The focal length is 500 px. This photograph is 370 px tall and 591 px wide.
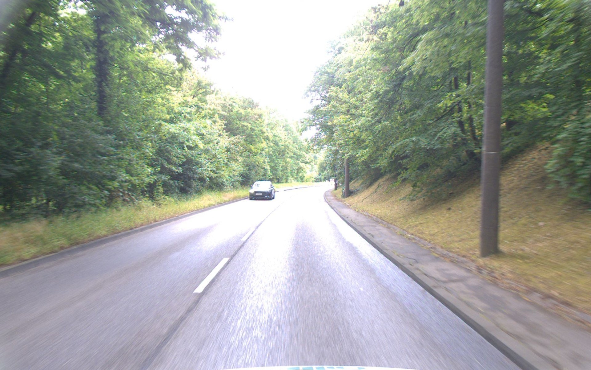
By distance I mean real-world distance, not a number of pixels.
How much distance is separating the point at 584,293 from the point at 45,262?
8.69 metres

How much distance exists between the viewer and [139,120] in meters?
20.6

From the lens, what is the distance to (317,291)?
7.04m

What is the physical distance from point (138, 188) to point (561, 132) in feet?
54.5

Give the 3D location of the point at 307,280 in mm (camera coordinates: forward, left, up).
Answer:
(7917, -117, -1486)

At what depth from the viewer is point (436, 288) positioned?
6.93m

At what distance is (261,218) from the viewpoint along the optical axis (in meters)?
19.9

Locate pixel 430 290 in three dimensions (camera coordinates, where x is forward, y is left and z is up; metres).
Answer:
(7.06, -1.85, -1.46)

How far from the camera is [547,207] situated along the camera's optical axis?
1037 cm

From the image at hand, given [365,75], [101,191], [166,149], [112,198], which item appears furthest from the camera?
[166,149]

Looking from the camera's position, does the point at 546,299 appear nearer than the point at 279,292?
Yes

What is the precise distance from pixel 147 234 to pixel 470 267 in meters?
9.21

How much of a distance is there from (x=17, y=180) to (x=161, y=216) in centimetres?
712

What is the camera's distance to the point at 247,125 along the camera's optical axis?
168 ft

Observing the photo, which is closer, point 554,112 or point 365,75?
point 554,112

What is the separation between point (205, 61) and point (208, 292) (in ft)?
34.6

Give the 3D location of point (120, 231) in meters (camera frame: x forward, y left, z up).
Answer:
(13.53, 4.90, -1.29)

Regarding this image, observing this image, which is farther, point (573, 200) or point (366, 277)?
point (573, 200)

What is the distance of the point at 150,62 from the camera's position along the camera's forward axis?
2030 centimetres

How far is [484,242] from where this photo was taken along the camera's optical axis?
888 centimetres

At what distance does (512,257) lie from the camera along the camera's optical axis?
8041 mm

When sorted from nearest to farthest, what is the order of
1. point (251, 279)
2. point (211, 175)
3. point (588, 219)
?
point (251, 279) < point (588, 219) < point (211, 175)

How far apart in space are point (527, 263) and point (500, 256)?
2.83ft
